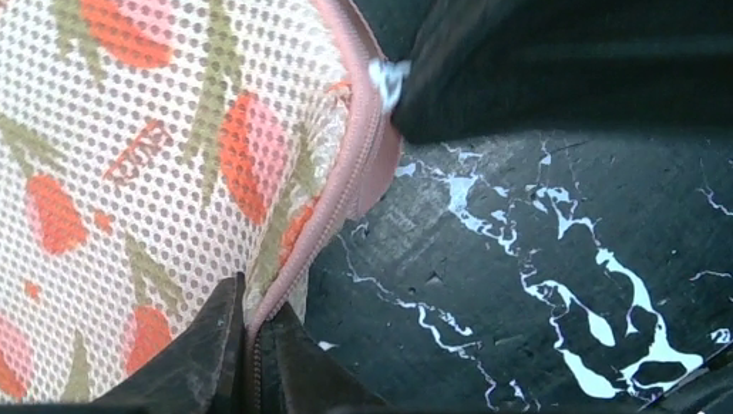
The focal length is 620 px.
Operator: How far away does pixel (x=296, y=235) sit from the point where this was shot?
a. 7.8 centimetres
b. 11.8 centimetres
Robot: b. 11.8 centimetres
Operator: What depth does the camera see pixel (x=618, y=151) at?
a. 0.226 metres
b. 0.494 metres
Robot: a. 0.226 metres
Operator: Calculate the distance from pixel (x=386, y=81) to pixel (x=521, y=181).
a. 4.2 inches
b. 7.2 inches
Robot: a. 4.2 inches
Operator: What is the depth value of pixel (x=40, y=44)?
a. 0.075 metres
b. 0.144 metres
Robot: b. 0.144 metres
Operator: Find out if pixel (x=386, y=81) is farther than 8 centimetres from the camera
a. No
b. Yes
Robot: b. Yes
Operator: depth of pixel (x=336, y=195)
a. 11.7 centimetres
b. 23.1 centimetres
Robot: a. 11.7 centimetres
